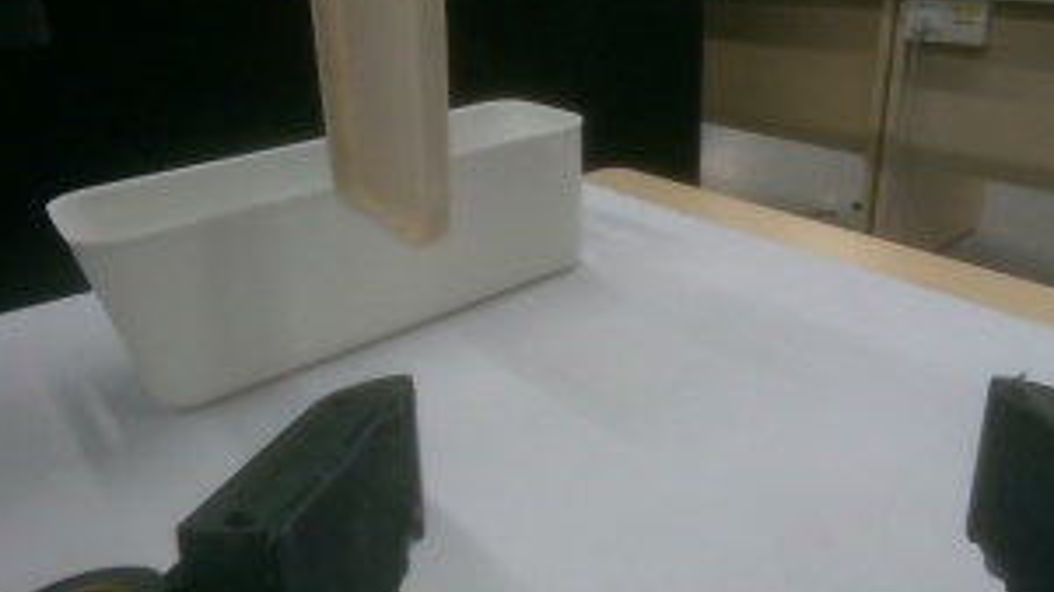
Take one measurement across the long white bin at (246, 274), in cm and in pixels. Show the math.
Real size ≈ 25.4 cm
Edge pixels: (105, 304), (578, 203)
Apparent size = √((578 − 105)² + (304 − 203)²) = 484 px
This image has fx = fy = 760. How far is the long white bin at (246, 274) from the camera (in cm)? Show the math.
Distance = focal length × real size ÷ apparent size = 760 × 25.4 ÷ 484 = 39.9 cm
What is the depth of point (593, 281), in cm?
48.7
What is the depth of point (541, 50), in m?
1.20
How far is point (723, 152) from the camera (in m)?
2.52
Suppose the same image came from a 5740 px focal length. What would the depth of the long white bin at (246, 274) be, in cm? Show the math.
Distance = focal length × real size ÷ apparent size = 5740 × 25.4 ÷ 484 = 301.2 cm
